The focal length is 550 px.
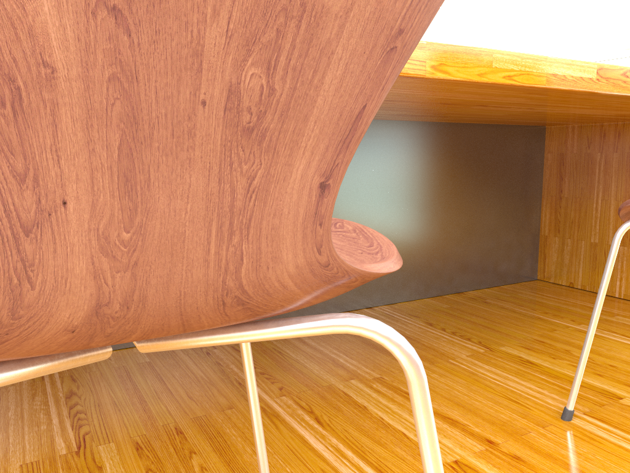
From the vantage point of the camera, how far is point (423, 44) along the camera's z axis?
73 cm

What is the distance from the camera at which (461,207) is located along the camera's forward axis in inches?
70.3

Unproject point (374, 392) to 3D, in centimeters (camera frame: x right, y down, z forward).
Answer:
(12, 30, 106)

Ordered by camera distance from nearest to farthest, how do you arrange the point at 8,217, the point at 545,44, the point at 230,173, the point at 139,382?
the point at 8,217 → the point at 230,173 → the point at 139,382 → the point at 545,44

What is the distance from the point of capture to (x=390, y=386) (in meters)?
1.09

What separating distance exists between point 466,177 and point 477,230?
19 centimetres

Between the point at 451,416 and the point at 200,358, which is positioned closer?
the point at 451,416

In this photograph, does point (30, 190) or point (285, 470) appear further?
point (285, 470)

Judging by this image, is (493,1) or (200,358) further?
(493,1)

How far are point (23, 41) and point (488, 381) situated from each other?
1.09m

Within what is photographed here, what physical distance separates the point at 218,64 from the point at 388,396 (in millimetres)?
920

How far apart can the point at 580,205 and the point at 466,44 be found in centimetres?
788

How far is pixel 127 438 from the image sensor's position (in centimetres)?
89

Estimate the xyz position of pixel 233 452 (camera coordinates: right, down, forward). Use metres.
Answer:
(-0.13, 0.33, 0.85)

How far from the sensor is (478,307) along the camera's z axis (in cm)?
166

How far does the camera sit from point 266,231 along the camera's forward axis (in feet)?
0.86

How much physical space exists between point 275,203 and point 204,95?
61mm

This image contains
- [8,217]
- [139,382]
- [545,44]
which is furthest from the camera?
[545,44]

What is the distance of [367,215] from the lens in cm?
160

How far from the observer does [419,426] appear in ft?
1.06

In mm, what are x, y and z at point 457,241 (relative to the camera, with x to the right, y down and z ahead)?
(469, 17, 1795)

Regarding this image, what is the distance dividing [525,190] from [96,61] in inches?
75.3

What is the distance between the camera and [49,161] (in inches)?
8.2
